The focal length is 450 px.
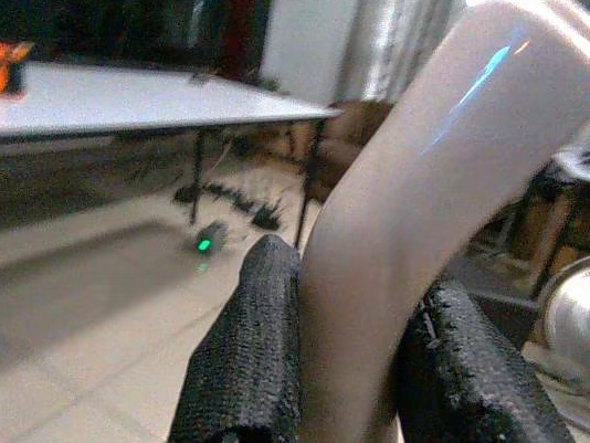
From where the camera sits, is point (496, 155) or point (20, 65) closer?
point (496, 155)

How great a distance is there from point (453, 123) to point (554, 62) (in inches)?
0.61

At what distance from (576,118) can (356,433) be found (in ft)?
0.20

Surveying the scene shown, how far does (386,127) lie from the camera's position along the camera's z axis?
0.07 meters

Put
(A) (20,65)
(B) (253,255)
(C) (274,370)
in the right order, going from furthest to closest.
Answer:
(A) (20,65) → (B) (253,255) → (C) (274,370)

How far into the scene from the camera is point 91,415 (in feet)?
3.12

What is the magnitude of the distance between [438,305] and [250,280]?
31mm

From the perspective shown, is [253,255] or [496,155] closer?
[496,155]

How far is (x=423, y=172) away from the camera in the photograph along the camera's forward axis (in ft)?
0.22

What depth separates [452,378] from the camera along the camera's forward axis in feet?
0.20

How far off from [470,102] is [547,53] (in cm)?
1.2

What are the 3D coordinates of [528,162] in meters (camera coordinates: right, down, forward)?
(0.035, -0.009, 0.066)

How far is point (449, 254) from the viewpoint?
0.07 m

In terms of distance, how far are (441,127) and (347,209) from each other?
19 millimetres

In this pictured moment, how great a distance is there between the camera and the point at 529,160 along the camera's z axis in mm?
66

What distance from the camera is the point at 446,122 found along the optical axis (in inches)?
2.58

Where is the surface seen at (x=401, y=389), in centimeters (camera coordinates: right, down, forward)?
(1.8, 2.8, 7.4)

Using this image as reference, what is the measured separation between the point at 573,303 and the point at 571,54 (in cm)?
119.9

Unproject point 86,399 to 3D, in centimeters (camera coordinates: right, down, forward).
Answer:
(-45.7, 39.0, 98.1)

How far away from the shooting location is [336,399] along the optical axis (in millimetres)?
75

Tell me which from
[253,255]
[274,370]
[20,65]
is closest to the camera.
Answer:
[274,370]

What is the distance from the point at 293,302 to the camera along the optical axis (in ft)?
0.24

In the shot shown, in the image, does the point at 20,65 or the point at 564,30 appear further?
the point at 20,65
